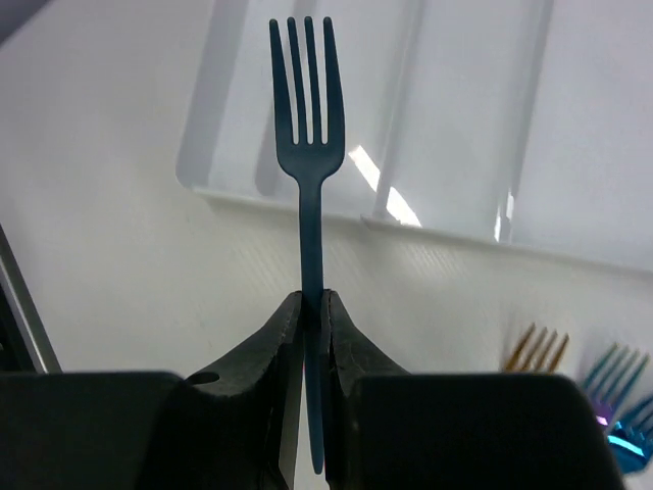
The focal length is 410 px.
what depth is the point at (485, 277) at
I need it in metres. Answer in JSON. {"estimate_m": 0.255}
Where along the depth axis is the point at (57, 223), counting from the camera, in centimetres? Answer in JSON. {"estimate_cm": 34.2}
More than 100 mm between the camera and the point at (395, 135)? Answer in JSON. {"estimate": true}
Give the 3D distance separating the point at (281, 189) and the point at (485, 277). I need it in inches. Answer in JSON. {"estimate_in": 6.0}
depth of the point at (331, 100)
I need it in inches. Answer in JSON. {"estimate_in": 5.1}
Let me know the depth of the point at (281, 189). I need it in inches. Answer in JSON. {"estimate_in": 11.6}
